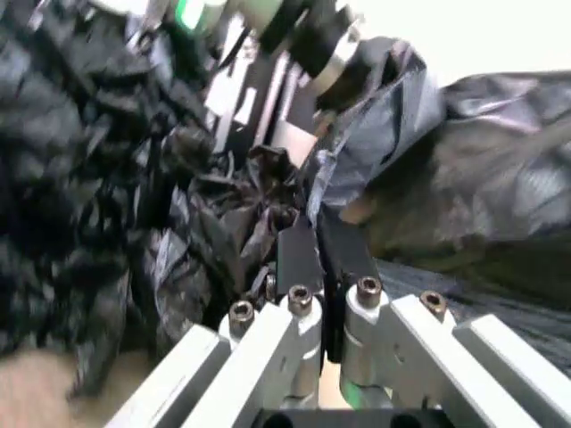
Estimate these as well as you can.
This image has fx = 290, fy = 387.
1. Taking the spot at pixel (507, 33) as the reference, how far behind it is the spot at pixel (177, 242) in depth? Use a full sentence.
The depth gap between the spot at pixel (507, 33) and the farther spot at pixel (177, 242) is 14.1 centimeters.
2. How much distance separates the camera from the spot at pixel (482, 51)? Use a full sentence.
The spot at pixel (482, 51) lies at roughly 52.5 centimeters from the camera.
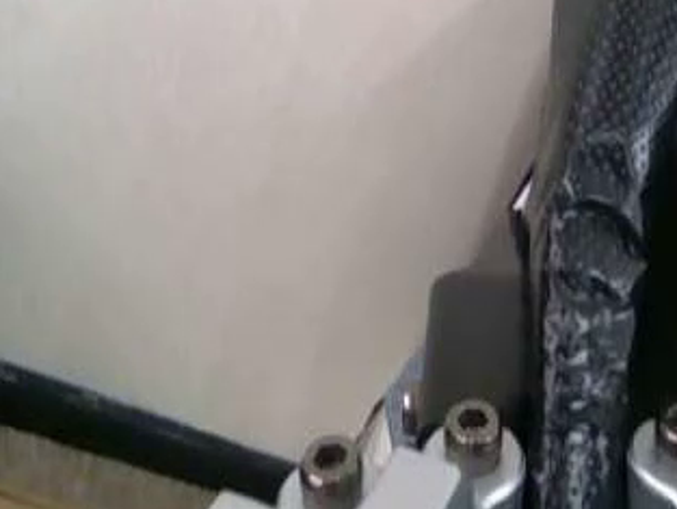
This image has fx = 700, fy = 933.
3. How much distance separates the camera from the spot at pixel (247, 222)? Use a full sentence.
The spot at pixel (247, 222) lies at roughly 50.3 centimeters from the camera.
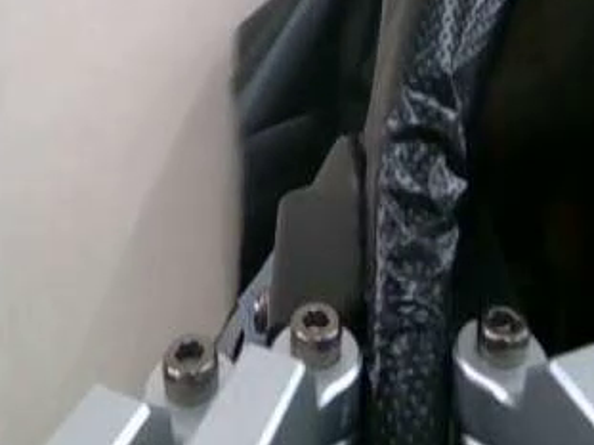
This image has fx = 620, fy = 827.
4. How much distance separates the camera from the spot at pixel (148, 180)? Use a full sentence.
The spot at pixel (148, 180) lies at roughly 39.7 centimeters from the camera.
